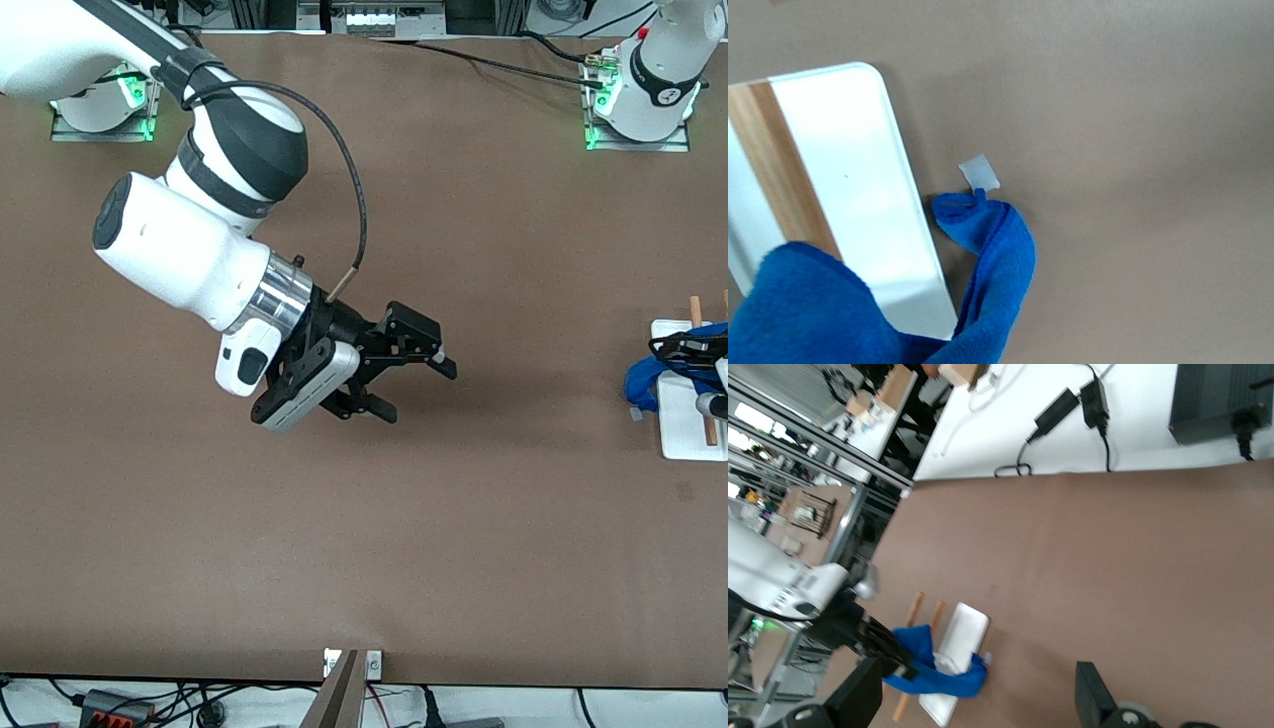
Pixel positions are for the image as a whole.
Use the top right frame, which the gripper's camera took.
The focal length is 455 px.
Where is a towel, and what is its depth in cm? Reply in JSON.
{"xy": [818, 337], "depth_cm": 15.2}
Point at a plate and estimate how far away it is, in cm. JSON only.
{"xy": [853, 172], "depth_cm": 25.0}
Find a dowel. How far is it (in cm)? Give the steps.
Pixel: (770, 162)
Edges: (742, 85), (812, 245)
Apparent size = √((812 - 742)² + (245 - 85)²) = 175 px
Real size ≈ 5.4 cm
Distance from the camera = focal length × real size / apparent size = 455 × 5.4 / 175 = 14.0 cm
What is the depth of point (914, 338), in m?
0.215
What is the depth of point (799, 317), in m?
0.147
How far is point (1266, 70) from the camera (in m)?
0.300
